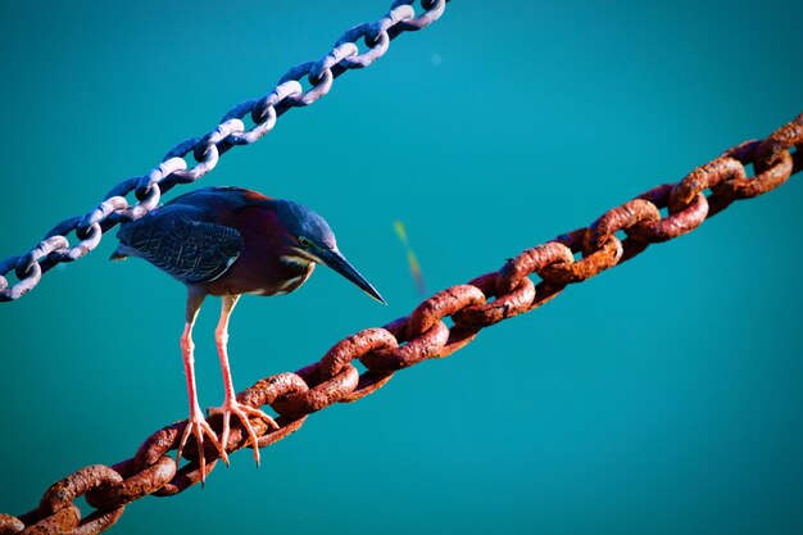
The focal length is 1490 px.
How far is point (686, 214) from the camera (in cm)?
107.9
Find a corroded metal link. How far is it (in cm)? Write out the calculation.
Position in the image: (132, 484)
Endpoints: (89, 503), (175, 463)
Size in the image = √((175 - 89)² + (503 - 463)²) = 95 px
True size ≈ 6.2 cm
Distance from the camera = focal length · true size / size in the image = 1490 · 6.2 / 95 = 97.2 cm
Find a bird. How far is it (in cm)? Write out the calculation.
Position in the image: (230, 271)
Endpoints: (202, 481), (243, 189)
Size in the image = √((243 - 202)² + (481 - 189)²) = 295 px
True size ≈ 22.5 cm
Distance from the camera = focal length · true size / size in the image = 1490 · 22.5 / 295 = 113.6 cm
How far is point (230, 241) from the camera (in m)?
1.14
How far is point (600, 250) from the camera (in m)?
1.06
